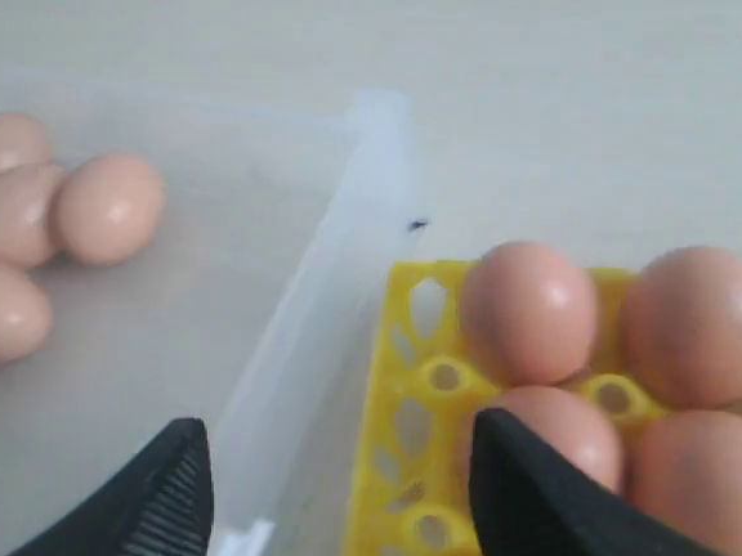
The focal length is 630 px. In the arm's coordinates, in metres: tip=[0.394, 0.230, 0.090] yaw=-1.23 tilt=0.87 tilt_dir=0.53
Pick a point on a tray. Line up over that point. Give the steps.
Tray: at (392, 424)
Where the gripper would land: (385, 522)
Error right in the picture ≈ 0.003 m
Error up in the picture ≈ 0.029 m
Picture right, in the arm's axes = (cos(yaw), sin(yaw)) = (cos(-1.23), sin(-1.23)) = (0.334, -0.942)
Picture up, in the arm's axes = (-sin(yaw), cos(yaw)) = (0.942, 0.334)
Move = error right * picture right + error up * picture up = 0.003 * (0.334, -0.942) + 0.029 * (0.942, 0.334) = (0.028, 0.007) m
Target = tip + move = (0.394, 0.230) + (0.028, 0.007) = (0.422, 0.237) m
Distance to move = sqrt(0.028^2 + 0.007^2) = 0.029 m
Lined up before the move (within 0.02 m)? 0.029 >= 0.02, so no
